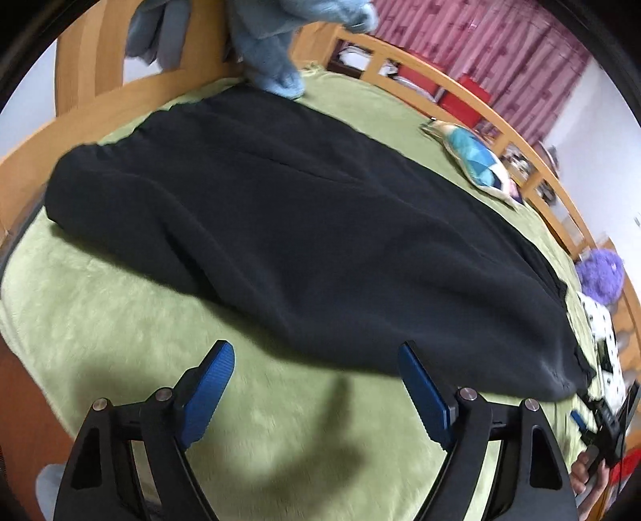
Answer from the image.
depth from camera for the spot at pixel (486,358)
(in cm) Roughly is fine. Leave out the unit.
18
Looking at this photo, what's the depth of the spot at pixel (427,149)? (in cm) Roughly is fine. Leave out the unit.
55
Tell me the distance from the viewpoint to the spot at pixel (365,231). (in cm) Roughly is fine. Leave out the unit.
20
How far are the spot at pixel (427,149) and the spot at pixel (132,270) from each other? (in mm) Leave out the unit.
680
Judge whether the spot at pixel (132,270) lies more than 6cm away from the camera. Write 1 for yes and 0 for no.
1
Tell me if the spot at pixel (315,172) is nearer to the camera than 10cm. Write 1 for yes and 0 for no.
0
